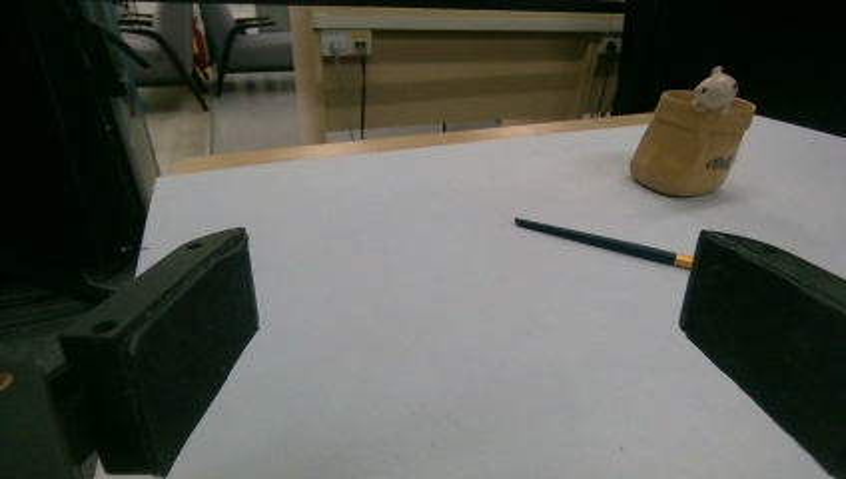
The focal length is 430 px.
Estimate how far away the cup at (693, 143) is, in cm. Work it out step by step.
Actual size ≈ 7.4 cm
Opposite edges: (651, 123), (732, 161)
Size in the image = √((732 - 651)² + (161 - 123)²) = 89 px
Depth = focal length · actual size / size in the image = 430 · 7.4 / 89 = 35.8 cm
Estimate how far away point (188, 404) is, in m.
0.068
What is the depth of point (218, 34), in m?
3.394
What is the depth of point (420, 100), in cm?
170.8
